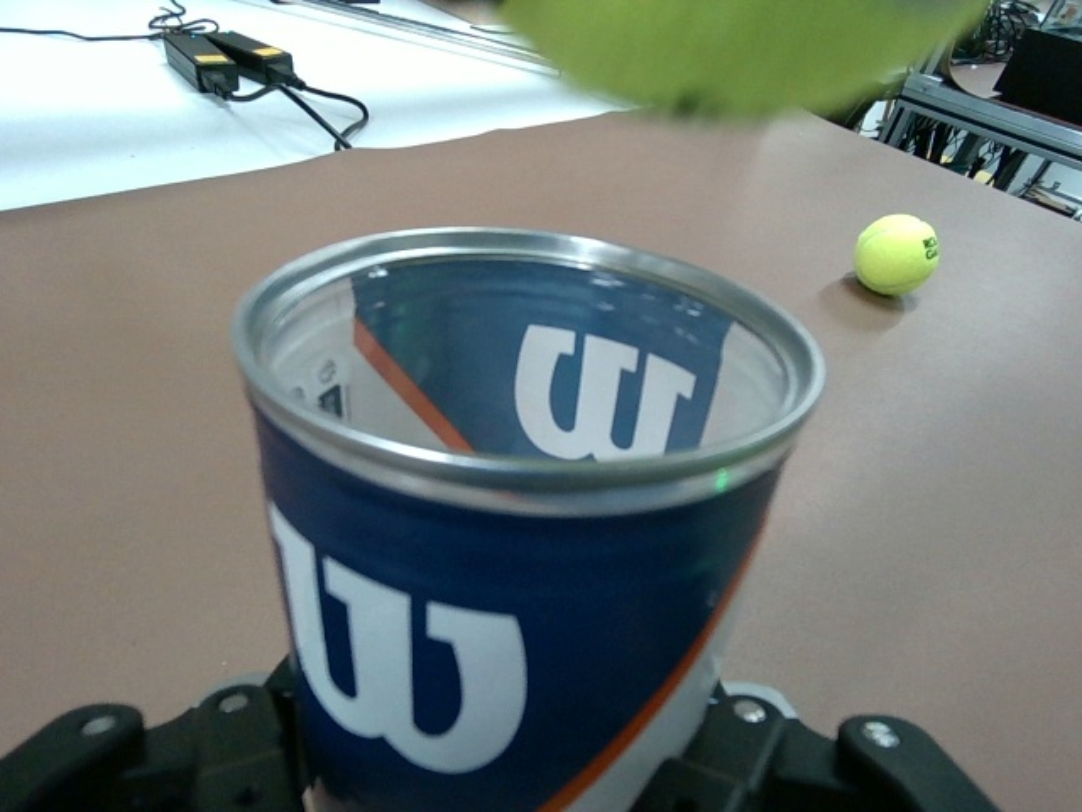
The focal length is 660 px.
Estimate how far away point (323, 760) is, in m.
0.104
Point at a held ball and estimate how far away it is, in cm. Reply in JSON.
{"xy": [726, 51], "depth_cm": 14.9}
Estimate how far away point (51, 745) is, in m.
0.098
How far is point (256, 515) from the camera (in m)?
0.306
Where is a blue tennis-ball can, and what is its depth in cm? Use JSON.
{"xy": [506, 576], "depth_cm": 7.3}
